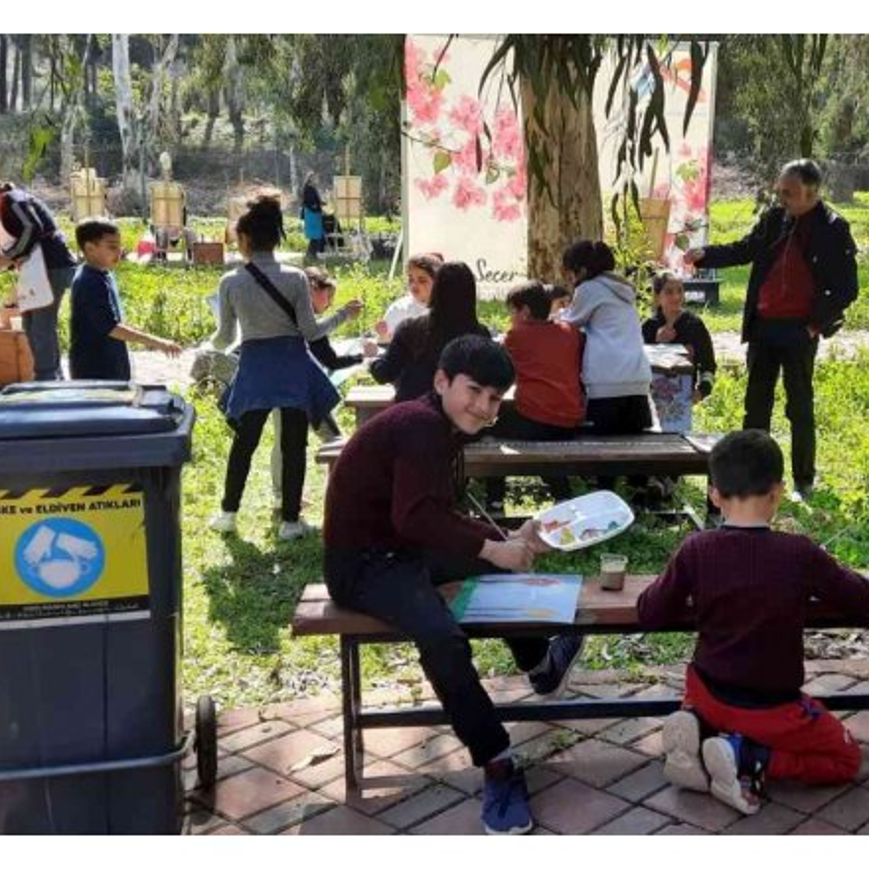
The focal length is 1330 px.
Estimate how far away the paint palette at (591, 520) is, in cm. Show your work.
Opposite edges: (538, 537), (630, 506)
True span ≈ 30.4 cm
Apparent span = √((630 - 538)² + (537 - 506)²) = 97 px
Distance from the camera = focal length × true span / apparent span = 1330 × 30.4 / 97 = 416.8 cm
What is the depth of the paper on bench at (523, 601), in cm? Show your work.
Opposite edges: (452, 598), (580, 598)
True span ≈ 37.4 cm
Apparent span = 580 - 452 = 128 px
Distance from the camera = focal length × true span / apparent span = 1330 × 37.4 / 128 = 388.6 cm
